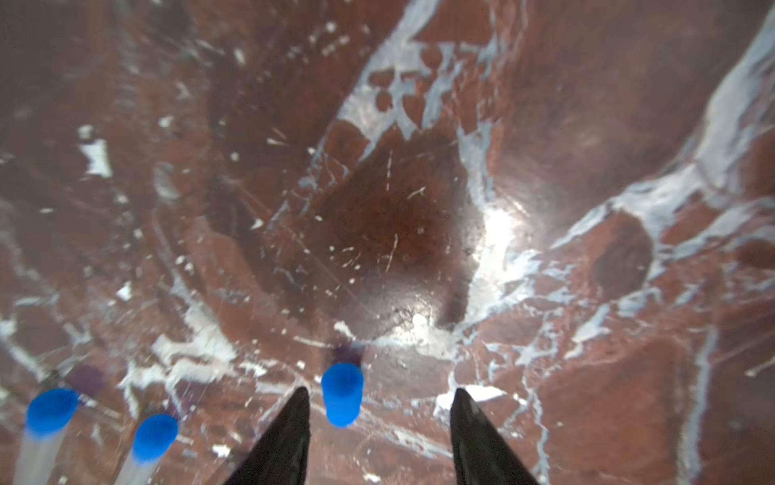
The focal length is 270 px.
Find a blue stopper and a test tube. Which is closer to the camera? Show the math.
Blue stopper: at (343, 378), depth ≈ 10.9 cm
Test tube: at (154, 437), depth ≈ 13.1 cm
Comparison: 10.9 < 13.1
Answer: blue stopper
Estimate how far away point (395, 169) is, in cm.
8.3
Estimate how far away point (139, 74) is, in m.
0.08
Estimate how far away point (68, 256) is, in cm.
10.7
